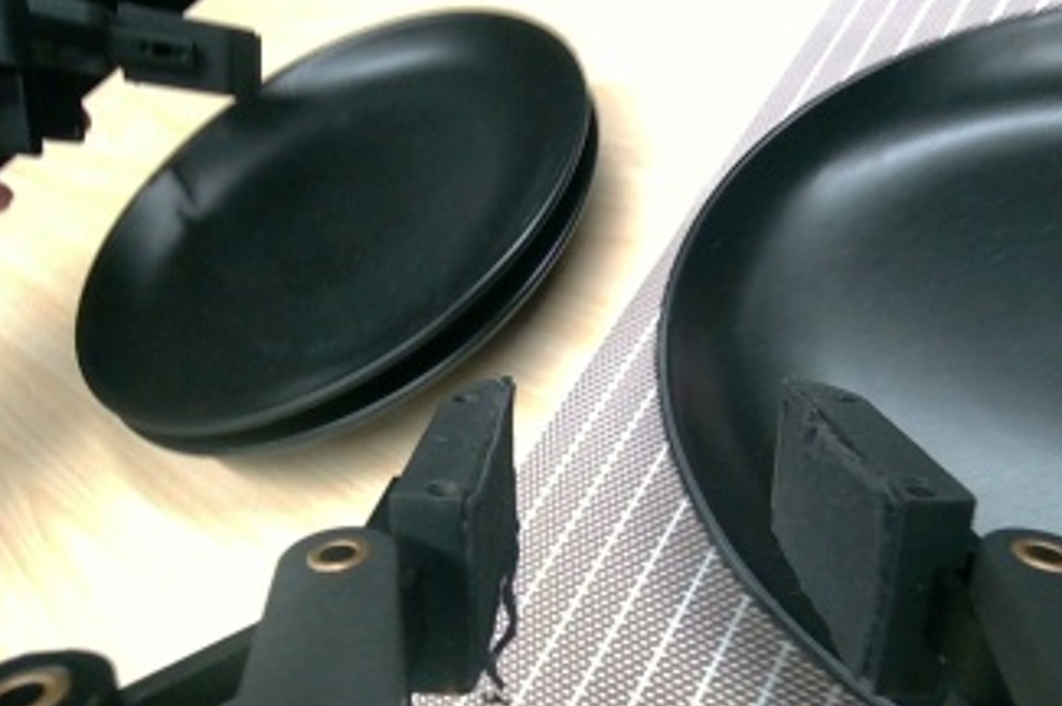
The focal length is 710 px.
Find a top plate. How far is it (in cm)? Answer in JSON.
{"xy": [351, 201], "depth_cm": 29.6}
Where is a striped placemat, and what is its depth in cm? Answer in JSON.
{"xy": [664, 681], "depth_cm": 16.4}
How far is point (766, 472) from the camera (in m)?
0.176
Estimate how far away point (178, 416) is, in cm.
22.0
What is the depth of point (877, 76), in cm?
21.2
